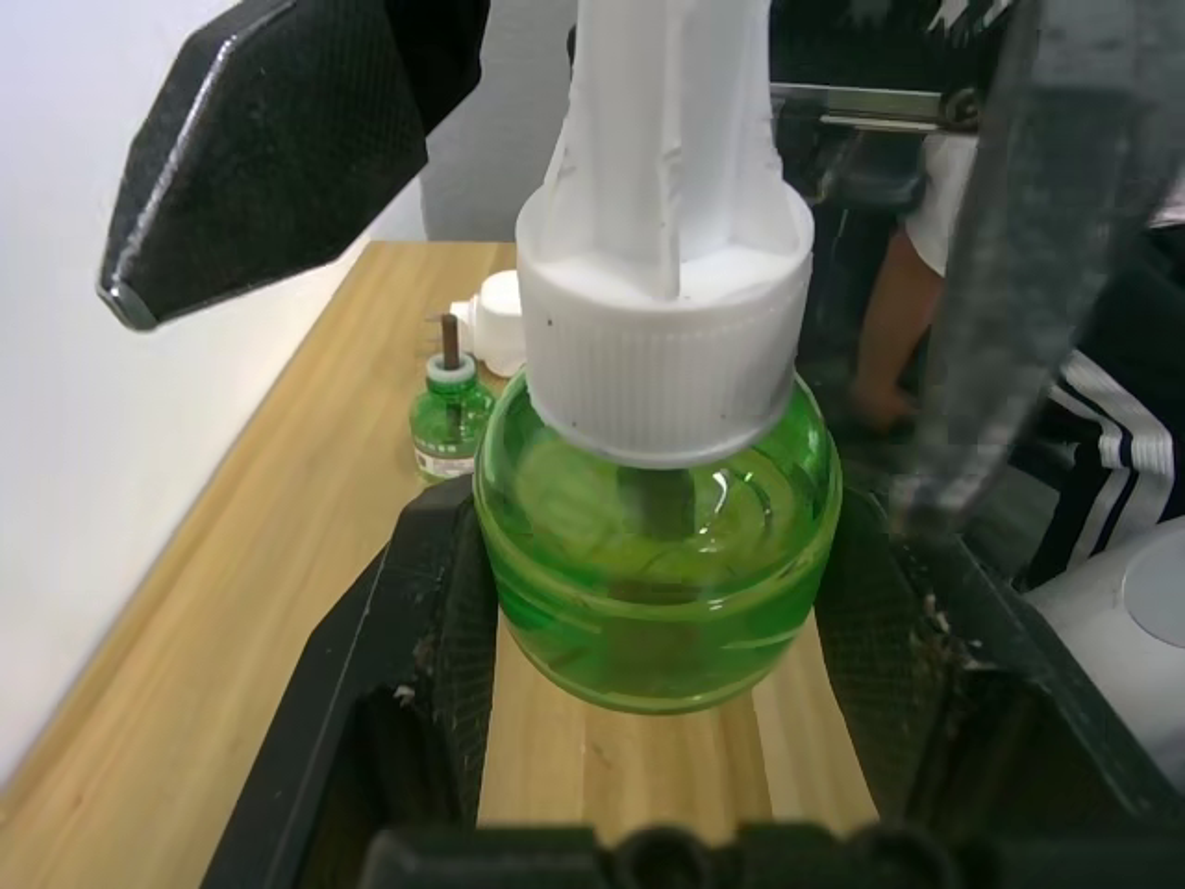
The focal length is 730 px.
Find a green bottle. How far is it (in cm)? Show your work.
Location: (656, 591)
Edges: (486, 541), (828, 550)
Apparent size = √((828 - 486)² + (550 - 541)²) = 342 px
Real size ≈ 3.6 cm
Distance from the camera = focal length × real size / apparent size = 730 × 3.6 / 342 = 7.7 cm
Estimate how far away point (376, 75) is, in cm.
7.9
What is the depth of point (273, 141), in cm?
7.0
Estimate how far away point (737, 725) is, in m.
0.276
